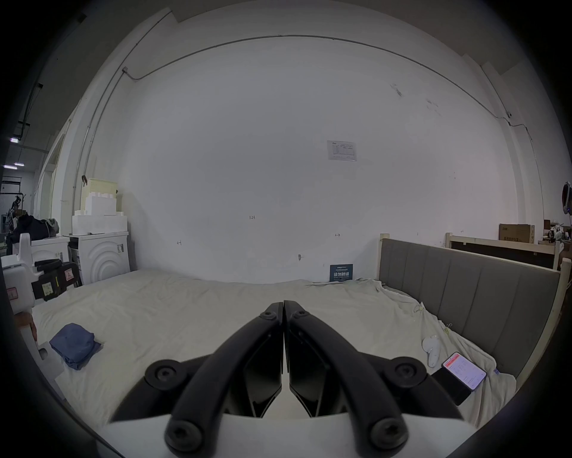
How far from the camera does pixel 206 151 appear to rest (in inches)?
46.93

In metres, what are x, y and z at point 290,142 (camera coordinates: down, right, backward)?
(-0.658, 0.034, -1.167)

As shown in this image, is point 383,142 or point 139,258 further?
point 139,258

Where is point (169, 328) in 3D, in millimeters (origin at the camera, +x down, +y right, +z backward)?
(388, -462, -488)

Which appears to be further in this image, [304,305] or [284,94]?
[284,94]

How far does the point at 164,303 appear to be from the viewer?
2.221 ft

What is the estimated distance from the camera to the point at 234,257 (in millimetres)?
1207

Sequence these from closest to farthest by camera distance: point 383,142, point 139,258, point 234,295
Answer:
point 234,295
point 383,142
point 139,258

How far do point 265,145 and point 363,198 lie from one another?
837 mm

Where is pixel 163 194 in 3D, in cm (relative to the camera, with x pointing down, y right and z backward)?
(-30.7, -107.8, -121.7)

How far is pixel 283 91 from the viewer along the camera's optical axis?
3.778 feet

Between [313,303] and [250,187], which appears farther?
[250,187]

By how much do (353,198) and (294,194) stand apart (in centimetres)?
43.1

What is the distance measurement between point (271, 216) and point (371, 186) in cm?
79.1

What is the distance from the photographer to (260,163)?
1.18 metres

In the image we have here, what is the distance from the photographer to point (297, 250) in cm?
119.3

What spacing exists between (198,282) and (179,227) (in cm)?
50.0

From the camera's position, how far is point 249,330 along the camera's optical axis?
0.07 meters

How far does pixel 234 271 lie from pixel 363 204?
109.2 centimetres

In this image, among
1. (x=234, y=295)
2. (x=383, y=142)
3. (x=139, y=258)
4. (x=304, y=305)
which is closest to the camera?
(x=304, y=305)

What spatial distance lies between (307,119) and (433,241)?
152.6 cm

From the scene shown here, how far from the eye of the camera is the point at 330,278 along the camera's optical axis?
119.0 centimetres

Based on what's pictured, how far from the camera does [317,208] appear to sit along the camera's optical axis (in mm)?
1179
